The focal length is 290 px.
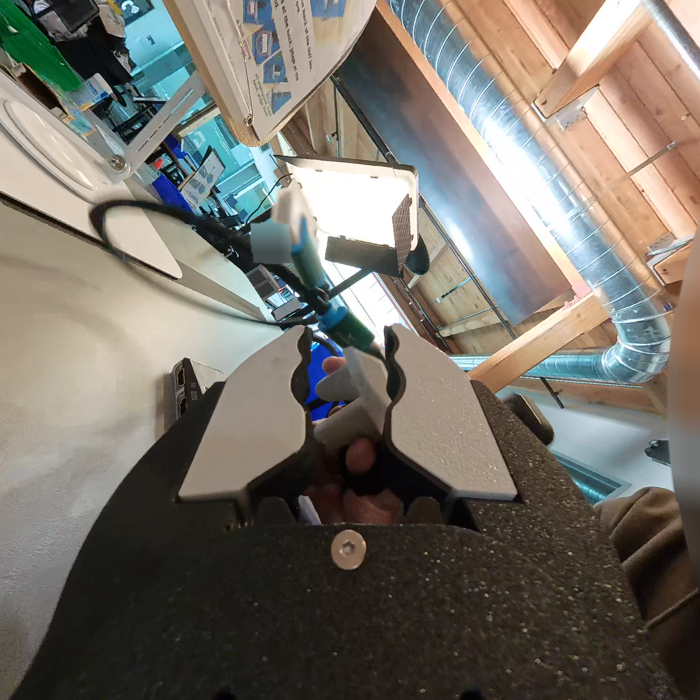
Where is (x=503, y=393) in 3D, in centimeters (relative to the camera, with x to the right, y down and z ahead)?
(246.4, 69.4, 472.0)

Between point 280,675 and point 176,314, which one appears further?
point 176,314

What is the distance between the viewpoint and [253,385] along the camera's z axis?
3.59 inches

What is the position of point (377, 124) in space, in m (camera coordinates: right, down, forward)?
(0.211, -1.711, 2.225)

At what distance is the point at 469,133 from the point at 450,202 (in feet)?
1.53

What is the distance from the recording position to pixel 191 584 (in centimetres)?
4.6

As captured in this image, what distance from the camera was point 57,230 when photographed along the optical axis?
0.18 m

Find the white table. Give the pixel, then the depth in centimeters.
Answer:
(76, 378), 13.1 centimeters

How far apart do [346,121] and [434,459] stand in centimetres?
575.6

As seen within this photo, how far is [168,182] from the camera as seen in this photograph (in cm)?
211.7

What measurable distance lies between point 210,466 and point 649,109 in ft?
9.04

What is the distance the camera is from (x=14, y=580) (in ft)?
0.26

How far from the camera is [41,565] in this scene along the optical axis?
0.08m

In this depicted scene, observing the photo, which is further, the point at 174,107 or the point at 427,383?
the point at 174,107

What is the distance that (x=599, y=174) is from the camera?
1.96m

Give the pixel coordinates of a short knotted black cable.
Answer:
(318, 297)

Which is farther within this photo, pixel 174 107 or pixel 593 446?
pixel 593 446

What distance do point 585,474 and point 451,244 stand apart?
106.50 inches

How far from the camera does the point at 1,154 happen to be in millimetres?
173
